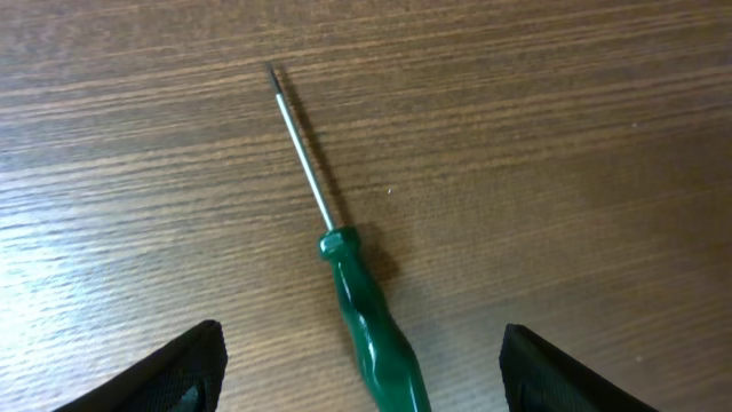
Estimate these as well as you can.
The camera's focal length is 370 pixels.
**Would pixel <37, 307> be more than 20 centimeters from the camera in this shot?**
no

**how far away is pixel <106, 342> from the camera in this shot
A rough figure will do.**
13 centimeters

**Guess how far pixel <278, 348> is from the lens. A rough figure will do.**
14 centimeters

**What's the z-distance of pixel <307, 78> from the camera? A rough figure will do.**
15 centimeters

